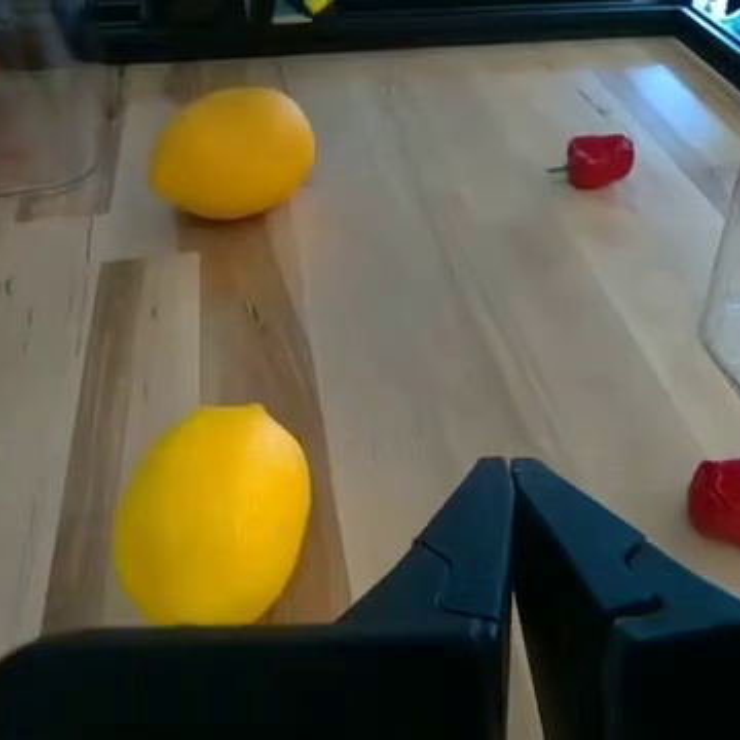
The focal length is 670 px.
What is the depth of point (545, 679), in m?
0.08
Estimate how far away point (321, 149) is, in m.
0.39
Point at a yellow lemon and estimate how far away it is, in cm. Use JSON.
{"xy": [218, 496], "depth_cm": 17.3}
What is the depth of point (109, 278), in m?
0.30
